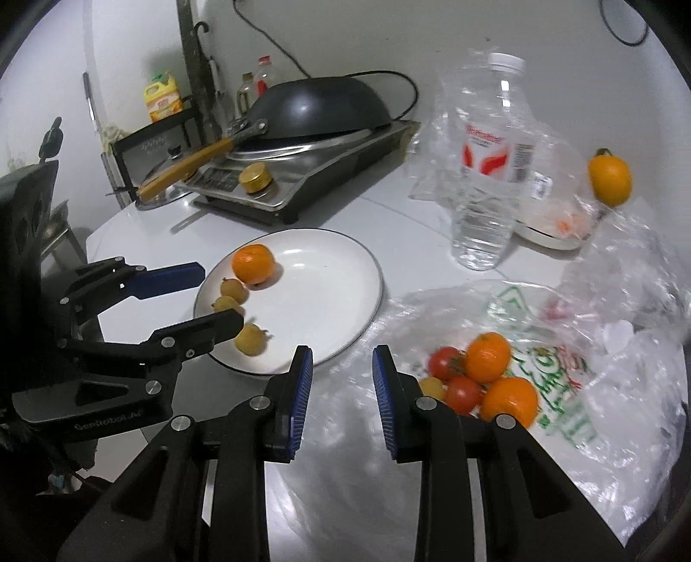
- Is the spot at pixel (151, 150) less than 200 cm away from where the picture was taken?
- Yes.
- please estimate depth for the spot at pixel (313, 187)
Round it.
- Looks like 35 cm.
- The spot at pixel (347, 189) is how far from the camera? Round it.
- It's about 43 cm away.
